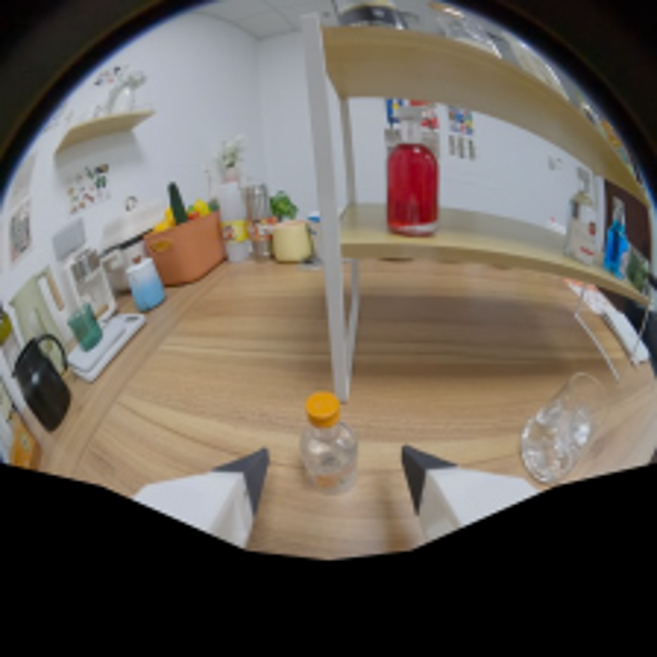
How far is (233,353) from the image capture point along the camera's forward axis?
0.33 m

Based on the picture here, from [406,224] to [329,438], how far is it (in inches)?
5.77

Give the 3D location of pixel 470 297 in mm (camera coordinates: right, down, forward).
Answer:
(253, -58, 405)

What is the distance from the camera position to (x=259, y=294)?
0.47m

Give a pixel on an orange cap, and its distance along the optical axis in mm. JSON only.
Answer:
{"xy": [324, 409], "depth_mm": 130}

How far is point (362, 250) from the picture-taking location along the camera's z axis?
0.524 feet

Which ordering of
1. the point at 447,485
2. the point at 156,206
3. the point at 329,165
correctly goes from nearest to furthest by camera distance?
the point at 447,485 → the point at 329,165 → the point at 156,206

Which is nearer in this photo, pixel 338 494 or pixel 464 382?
pixel 338 494

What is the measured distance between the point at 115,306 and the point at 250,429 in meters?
0.53

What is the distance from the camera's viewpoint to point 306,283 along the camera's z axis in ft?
1.60

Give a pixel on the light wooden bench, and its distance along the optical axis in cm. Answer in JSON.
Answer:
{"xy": [441, 368], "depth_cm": 27.7}

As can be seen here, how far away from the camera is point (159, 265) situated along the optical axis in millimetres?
528

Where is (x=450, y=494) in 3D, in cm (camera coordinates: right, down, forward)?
(4.4, 5.9, 7.0)

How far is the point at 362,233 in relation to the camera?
0.18 m

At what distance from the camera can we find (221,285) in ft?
1.71

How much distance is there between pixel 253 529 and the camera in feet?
0.48

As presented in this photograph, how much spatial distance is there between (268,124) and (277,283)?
5.949 ft

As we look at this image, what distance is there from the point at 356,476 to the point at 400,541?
66 millimetres

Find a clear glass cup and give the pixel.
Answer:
(558,432)

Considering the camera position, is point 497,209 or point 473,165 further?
point 497,209
